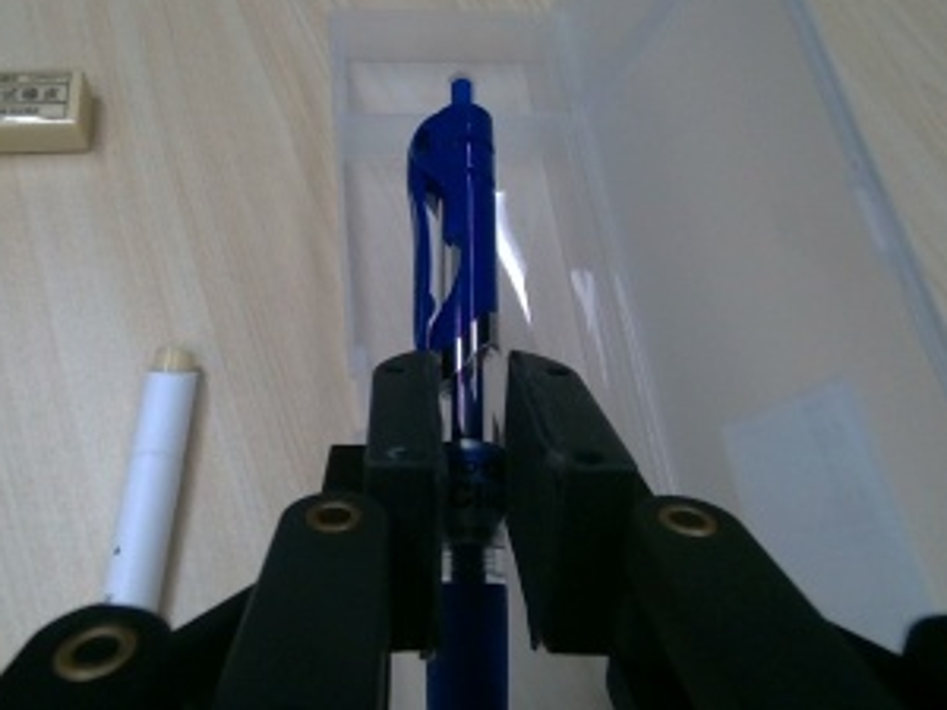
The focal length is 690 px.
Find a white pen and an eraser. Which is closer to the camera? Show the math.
White pen: at (137, 566), depth ≈ 15.6 cm
Eraser: at (29, 105), depth ≈ 19.8 cm
Comparison: 15.6 < 19.8
Closer: white pen
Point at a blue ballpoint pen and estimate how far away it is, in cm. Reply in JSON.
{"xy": [449, 178], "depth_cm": 11.1}
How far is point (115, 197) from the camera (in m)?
0.20
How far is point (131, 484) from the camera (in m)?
0.16
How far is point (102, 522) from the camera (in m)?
0.17
